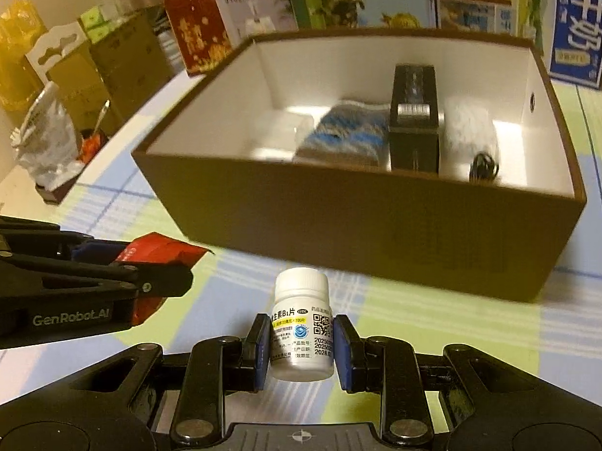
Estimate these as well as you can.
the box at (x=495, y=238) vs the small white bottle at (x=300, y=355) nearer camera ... the small white bottle
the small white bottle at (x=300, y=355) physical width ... 21 mm
